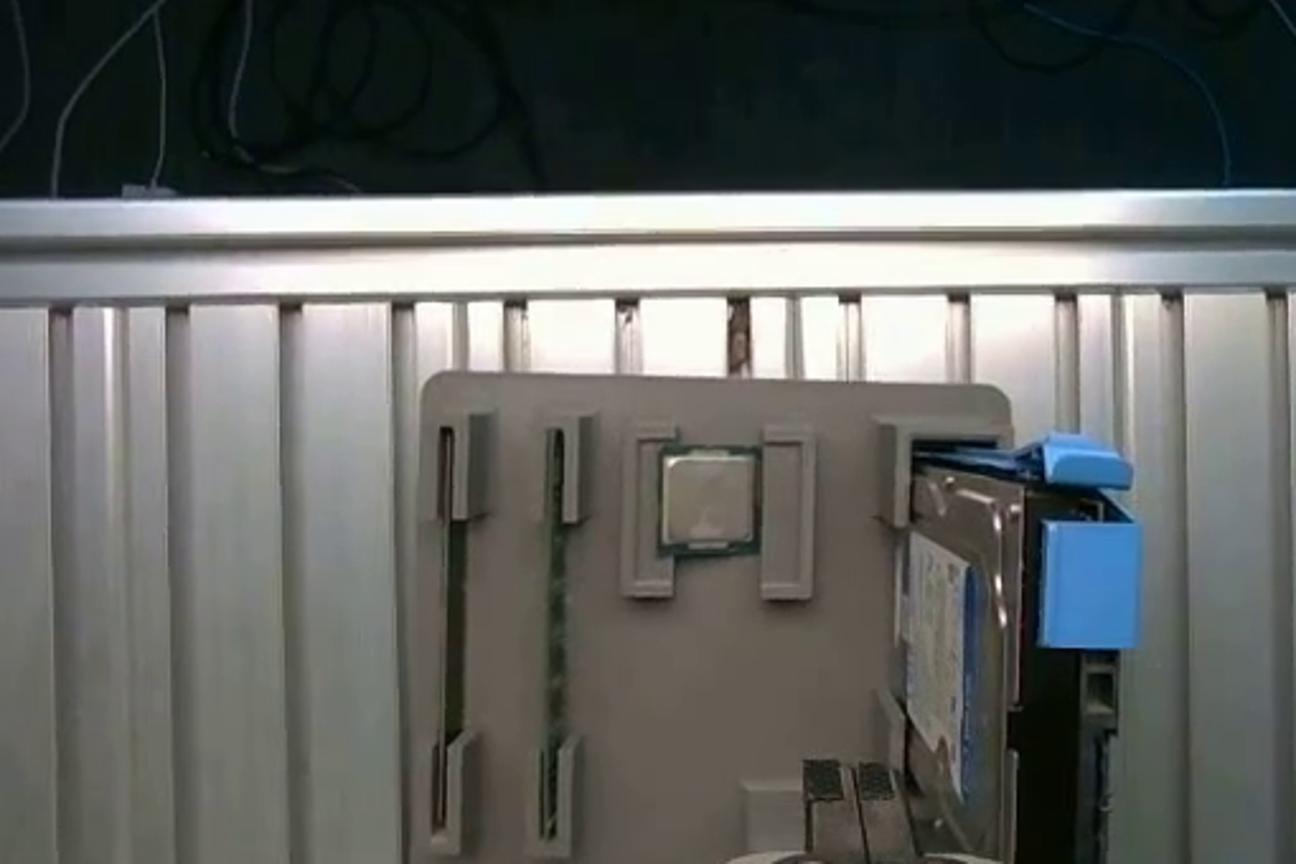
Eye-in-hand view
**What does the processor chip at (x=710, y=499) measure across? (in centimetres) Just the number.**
3.1

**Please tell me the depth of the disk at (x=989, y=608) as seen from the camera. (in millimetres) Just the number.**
226

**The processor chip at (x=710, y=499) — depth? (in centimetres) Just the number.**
34.6

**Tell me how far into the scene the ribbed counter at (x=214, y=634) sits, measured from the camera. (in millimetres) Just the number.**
354

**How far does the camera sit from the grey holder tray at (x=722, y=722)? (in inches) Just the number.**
13.9

